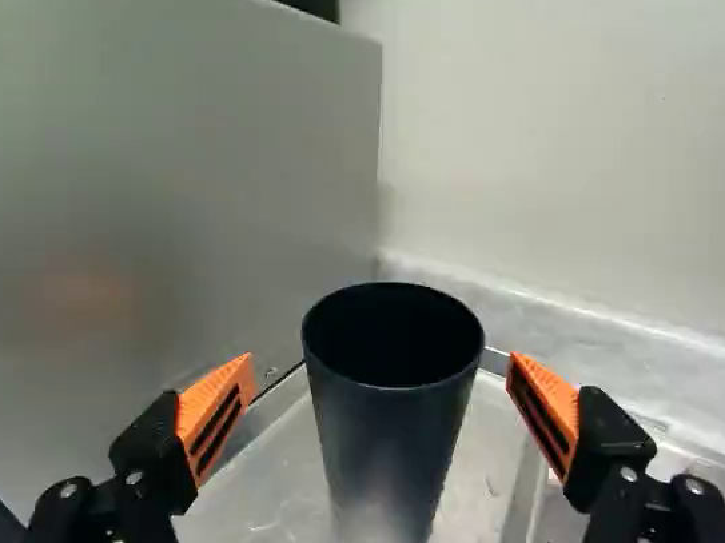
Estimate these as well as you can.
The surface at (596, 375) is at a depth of 32.8 centimeters.
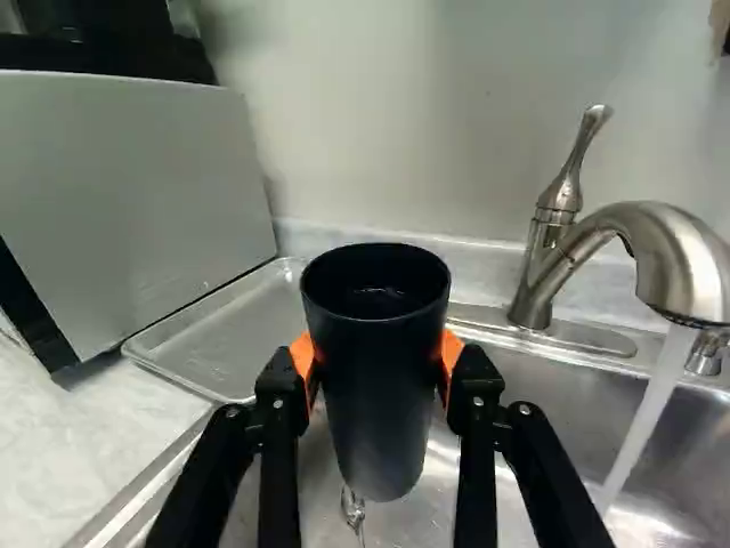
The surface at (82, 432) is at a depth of 26.3 centimeters.
